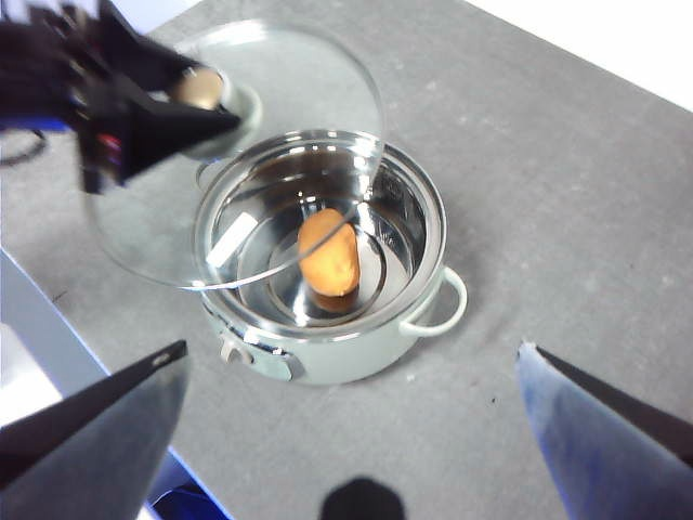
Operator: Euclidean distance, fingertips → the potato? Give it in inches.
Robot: 13.4 inches
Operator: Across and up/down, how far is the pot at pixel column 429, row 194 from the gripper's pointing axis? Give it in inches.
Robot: 2.8 inches to the right, 1.6 inches down
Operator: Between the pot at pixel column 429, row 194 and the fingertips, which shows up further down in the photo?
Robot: the fingertips
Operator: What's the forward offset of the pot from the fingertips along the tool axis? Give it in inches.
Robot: 13.5 inches
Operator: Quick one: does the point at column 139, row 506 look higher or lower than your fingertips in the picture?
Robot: lower
